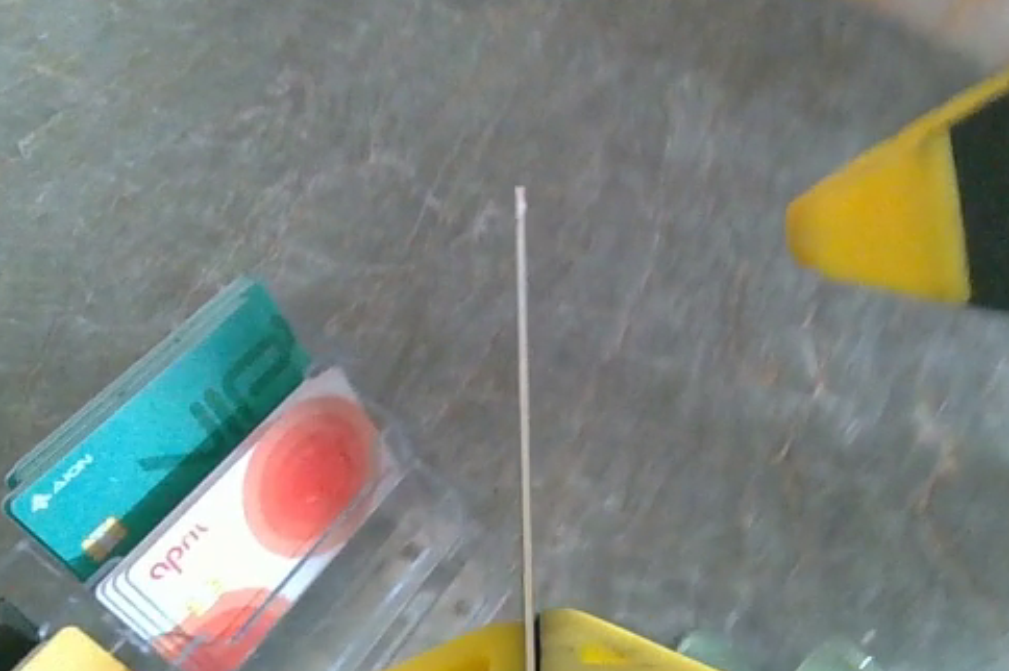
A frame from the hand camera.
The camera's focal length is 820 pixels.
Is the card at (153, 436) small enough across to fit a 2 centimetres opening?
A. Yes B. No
B.
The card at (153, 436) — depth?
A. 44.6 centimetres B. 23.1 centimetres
B.
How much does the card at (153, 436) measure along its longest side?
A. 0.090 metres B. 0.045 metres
A.
